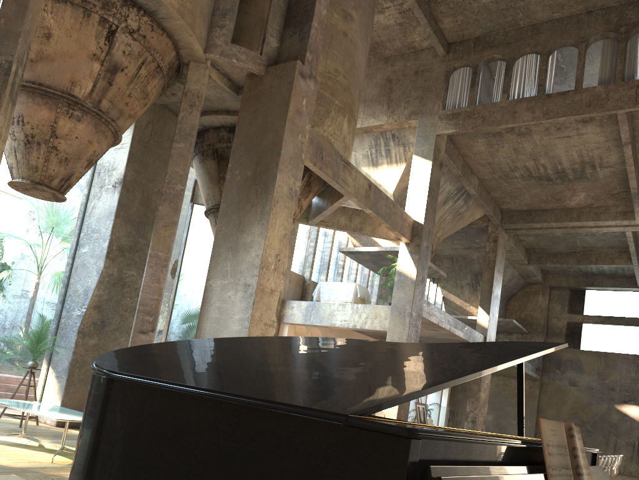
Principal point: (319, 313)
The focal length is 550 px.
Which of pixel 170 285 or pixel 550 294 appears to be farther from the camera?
pixel 550 294

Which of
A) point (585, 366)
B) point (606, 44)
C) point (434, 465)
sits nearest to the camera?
point (434, 465)

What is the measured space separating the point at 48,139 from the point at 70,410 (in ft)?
12.8

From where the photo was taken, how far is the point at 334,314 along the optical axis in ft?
52.6

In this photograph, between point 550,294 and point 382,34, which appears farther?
point 550,294

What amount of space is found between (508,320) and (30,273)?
35.8 m

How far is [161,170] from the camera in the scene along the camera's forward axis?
11.0 meters

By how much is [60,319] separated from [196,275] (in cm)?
4651

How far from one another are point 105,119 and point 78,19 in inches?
53.1

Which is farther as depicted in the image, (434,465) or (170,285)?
(170,285)

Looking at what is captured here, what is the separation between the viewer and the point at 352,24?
11822 mm

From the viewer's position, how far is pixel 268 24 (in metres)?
9.14

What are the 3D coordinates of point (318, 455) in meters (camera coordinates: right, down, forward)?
(0.00, 0.22, 0.87)

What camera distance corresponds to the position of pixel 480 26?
47.9 ft

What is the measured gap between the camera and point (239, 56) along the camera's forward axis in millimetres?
8863

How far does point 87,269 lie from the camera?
1027cm

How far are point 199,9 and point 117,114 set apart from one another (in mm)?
2040

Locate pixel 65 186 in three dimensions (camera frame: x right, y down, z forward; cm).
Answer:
(-391, -196, 843)

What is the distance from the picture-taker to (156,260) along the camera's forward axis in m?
8.55

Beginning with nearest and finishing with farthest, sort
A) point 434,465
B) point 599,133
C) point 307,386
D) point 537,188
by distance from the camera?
point 434,465 < point 307,386 < point 599,133 < point 537,188

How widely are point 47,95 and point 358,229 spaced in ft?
27.7

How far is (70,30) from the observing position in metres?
7.54

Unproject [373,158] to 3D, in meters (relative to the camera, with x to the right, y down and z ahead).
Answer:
(1.68, -4.83, 17.03)
